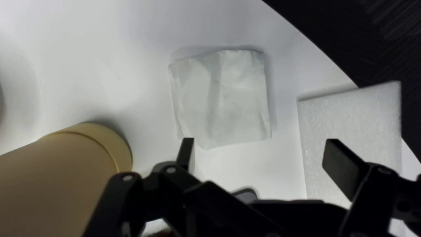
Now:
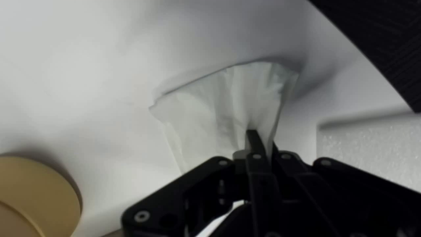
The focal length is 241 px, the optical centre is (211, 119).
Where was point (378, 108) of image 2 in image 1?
[335, 85]
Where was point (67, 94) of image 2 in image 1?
[132, 78]
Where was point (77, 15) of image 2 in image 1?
[144, 28]
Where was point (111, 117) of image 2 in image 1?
[159, 94]
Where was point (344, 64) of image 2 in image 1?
[309, 56]
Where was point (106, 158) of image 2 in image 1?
[153, 124]
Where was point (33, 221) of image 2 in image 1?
[113, 154]
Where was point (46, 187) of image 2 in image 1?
[116, 139]
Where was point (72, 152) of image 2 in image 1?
[130, 120]
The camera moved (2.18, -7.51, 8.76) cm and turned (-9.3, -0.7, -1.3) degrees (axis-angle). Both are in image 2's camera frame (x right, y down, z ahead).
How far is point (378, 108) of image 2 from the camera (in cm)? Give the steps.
In image 1: (335, 85)
Lens distortion: small
Corrected for the turn = (335, 85) rotated by (9.3, 0.7, 1.3) degrees = (345, 46)
Disparity in y = 46 - 108 = -62 px
Pixels from centre = 46 - 119 = -73 px
Depth = (focal length * move down - pixels from centre * move ahead) / disparity = (241 * (-7.51) - (-73) * 8.76) / (-62) = (-1809.91 - (-639.48)) / (-62) = -1170.43 / (-62) = 18.9 cm
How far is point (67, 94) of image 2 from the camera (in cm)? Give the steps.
In image 1: (132, 78)
Lens distortion: small
Corrected for the turn = (132, 78) rotated by (9.3, 0.7, 1.3) degrees = (133, 35)
Disparity in x = 133 - 67 = 66 px
Pixels from centre = 133 - 211 = -78 px
Depth = (focal length * move right - pixels from centre * move ahead) / disparity = (241 * 2.18 - (-78) * 8.76) / 66 = (525.38 - (-683.28)) / 66 = 1208.66 / 66 = 18.3 cm
